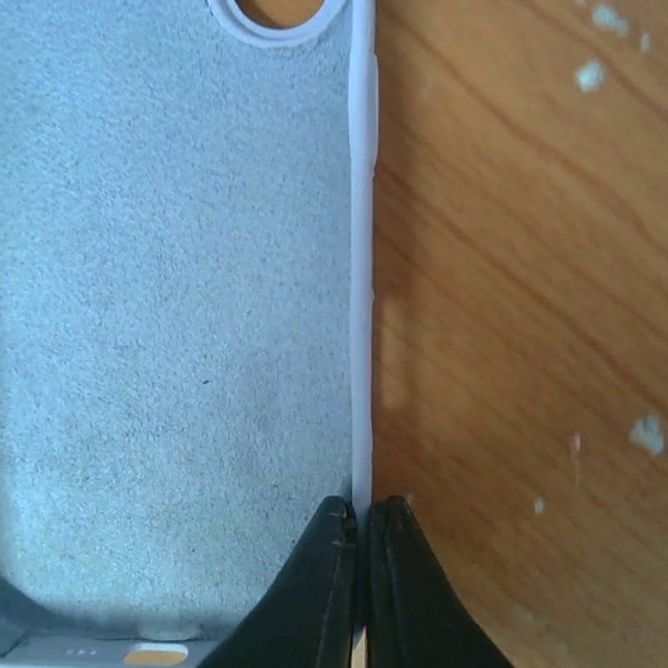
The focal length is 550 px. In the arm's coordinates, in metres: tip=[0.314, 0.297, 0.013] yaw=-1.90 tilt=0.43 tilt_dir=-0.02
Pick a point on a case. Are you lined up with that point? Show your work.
Case: at (142, 223)
Where the gripper would land: (366, 514)
Error right in the image ≈ -0.039 m
Error up in the image ≈ 0.051 m
Image right, in the arm's axes = (cos(yaw), sin(yaw)) = (cos(-1.90), sin(-1.90)) = (-0.323, -0.946)
Image up, in the arm's axes = (-sin(yaw), cos(yaw)) = (0.946, -0.323)
Move = error right * image right + error up * image up = -0.039 * (-0.323, -0.946) + 0.051 * (0.946, -0.323) = (0.061, 0.020) m
New position = tip + move = (0.314, 0.297) + (0.061, 0.020) = (0.375, 0.317) m
Distance to move = sqrt(0.061^2 + 0.020^2) = 0.064 m
Lined up (within 0.02 m)? 0.064 >= 0.02, so no
